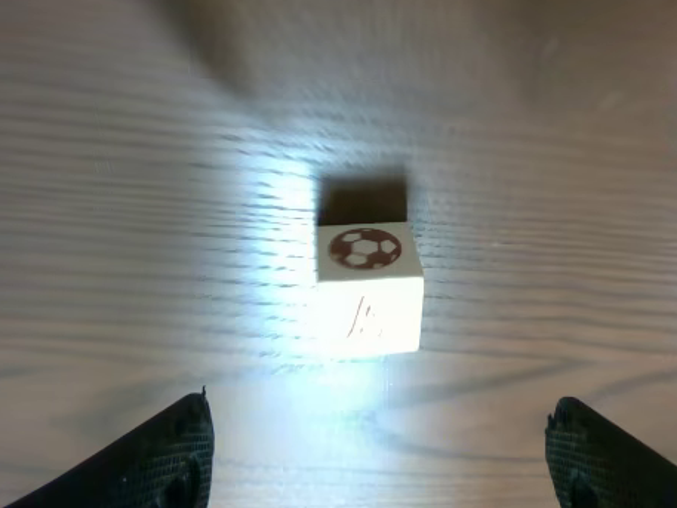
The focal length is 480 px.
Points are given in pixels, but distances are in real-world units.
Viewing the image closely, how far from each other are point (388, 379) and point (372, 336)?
0.069 metres

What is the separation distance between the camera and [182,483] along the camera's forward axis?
8.6 centimetres

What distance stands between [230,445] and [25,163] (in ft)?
0.465

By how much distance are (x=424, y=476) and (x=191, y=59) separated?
0.220 m

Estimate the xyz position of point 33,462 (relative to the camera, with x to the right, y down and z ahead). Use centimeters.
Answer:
(-13.1, 9.0, 21.8)

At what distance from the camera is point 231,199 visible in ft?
0.492

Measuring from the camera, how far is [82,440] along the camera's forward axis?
0.212 m

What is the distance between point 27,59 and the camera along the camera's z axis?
0.412 ft

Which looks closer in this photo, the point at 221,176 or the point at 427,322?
the point at 221,176

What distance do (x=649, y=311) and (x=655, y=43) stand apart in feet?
0.363

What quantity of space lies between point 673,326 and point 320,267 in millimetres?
162

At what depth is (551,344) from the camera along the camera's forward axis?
195mm

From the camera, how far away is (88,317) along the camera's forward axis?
174 mm

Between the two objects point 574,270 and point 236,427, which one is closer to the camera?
point 574,270

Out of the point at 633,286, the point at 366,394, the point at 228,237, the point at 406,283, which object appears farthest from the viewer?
the point at 366,394

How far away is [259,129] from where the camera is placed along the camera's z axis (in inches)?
5.43

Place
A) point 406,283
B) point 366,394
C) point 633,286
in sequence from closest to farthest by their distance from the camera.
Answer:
1. point 406,283
2. point 633,286
3. point 366,394

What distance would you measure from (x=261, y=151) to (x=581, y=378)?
0.172m

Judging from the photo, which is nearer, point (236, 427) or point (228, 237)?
point (228, 237)

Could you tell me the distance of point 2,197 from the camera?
14.7cm

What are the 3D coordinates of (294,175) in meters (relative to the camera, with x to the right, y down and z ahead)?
(-0.013, -0.024, 0.146)

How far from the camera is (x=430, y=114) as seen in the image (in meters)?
0.137

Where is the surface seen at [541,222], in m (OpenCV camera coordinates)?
(0.070, -0.011, 0.160)
